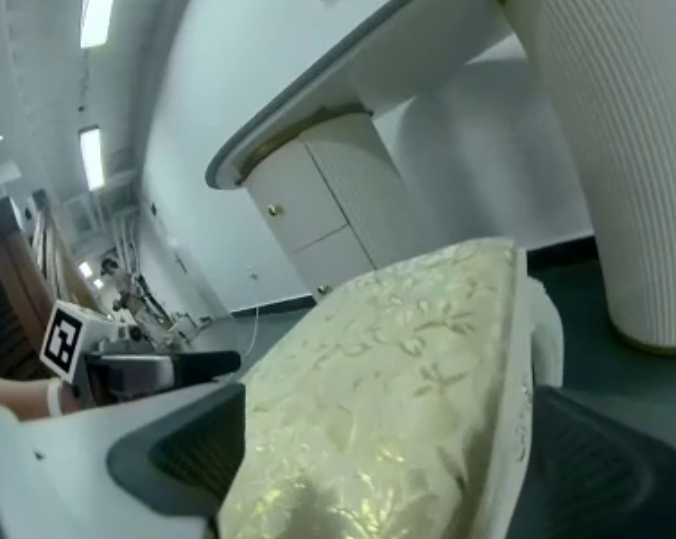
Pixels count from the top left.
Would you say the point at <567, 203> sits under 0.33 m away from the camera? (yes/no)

No

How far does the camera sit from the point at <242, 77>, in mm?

1203 mm

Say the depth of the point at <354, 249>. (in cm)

60.3 cm

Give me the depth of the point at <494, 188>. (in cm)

76.0 cm

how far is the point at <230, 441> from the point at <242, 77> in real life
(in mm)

1610 mm

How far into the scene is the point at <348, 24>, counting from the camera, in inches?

29.8 in

